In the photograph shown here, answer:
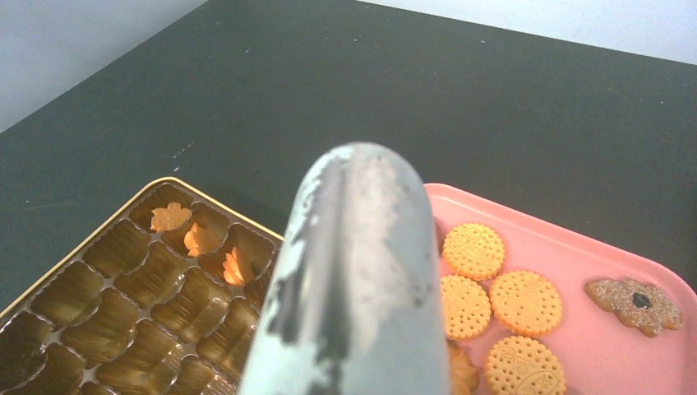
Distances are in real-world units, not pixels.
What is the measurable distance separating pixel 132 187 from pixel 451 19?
0.470 meters

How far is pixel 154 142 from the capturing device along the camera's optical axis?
41.7cm

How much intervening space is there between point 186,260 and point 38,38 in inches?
19.81

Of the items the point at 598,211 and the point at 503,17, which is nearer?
the point at 598,211

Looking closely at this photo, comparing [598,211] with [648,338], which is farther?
[598,211]

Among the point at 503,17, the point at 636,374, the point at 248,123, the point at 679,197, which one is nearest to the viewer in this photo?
the point at 636,374

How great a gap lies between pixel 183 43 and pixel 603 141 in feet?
1.899

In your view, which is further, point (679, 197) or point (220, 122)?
point (220, 122)

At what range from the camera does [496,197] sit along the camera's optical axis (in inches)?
12.55

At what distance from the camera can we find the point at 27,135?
45.5 centimetres

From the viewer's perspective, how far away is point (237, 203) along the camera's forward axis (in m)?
0.347

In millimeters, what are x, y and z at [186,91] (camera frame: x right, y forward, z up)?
(-211, 472, 142)

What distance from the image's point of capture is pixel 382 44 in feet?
1.598

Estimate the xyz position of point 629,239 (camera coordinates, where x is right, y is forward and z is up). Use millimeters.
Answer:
(227, 281, -32)

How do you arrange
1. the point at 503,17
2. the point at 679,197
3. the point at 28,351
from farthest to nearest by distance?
the point at 503,17, the point at 679,197, the point at 28,351

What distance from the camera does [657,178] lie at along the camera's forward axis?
31.2 centimetres

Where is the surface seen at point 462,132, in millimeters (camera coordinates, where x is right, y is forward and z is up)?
(123, 370, 68)

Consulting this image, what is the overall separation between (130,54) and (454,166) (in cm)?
52.6

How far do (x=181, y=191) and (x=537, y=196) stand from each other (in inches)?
12.17

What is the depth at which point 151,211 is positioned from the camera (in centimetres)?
30.0

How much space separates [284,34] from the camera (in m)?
0.533

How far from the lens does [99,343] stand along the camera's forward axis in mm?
250

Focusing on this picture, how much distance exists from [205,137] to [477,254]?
0.320 meters
